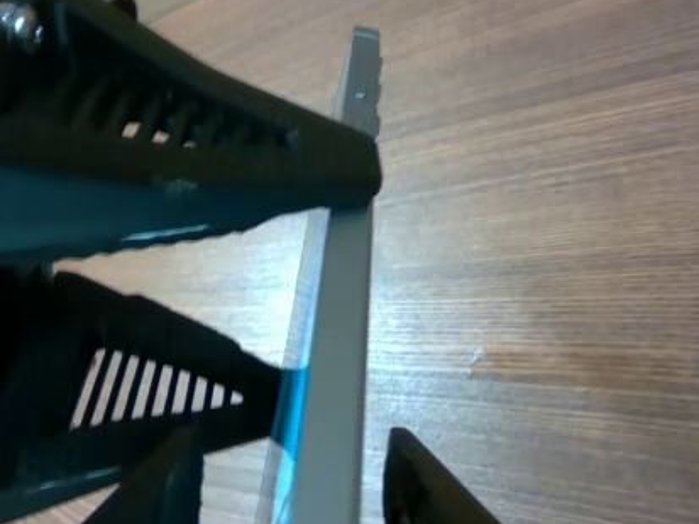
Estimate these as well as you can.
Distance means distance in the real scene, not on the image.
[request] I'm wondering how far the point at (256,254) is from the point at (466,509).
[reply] The estimated distance from the point at (256,254) to the point at (466,509) is 13.6 inches.
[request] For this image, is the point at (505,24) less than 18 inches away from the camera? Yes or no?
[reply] Yes.
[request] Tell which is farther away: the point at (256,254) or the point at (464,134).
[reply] Comparing how far the point at (256,254) and the point at (464,134) are from the camera, the farther is the point at (256,254).
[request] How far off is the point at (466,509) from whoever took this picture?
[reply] In this image, the depth of the point at (466,509) is roughly 2.6 inches.
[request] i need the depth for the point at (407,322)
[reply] The camera depth at the point at (407,322) is 12.6 inches.
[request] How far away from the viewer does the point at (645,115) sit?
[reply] From where the picture was taken, the point at (645,115) is about 11.5 inches away.
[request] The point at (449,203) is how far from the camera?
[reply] The camera is separated from the point at (449,203) by 13.1 inches.
